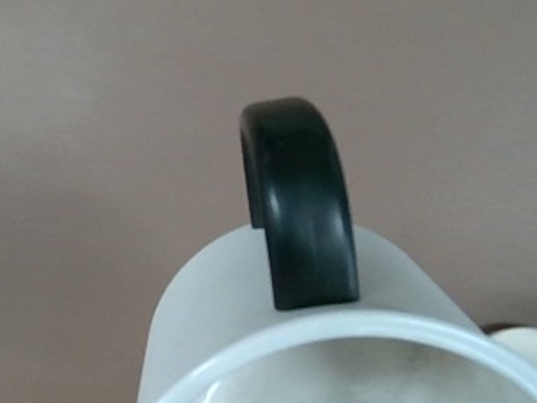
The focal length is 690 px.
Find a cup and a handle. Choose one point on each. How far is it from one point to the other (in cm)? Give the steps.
Cup: at (320, 380), depth ≈ 20.3 cm
Handle: at (294, 172), depth ≈ 12.6 cm
Offset across the image ≈ 6.0 cm
Depth offset = 20.3 − 12.6 = 7.7 cm
Total distance = √(offset across the image² + depth offset²) = √(6.0² + 7.7²) = 9.8 cm
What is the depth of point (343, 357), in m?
0.20
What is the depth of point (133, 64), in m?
0.47
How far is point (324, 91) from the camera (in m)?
0.46
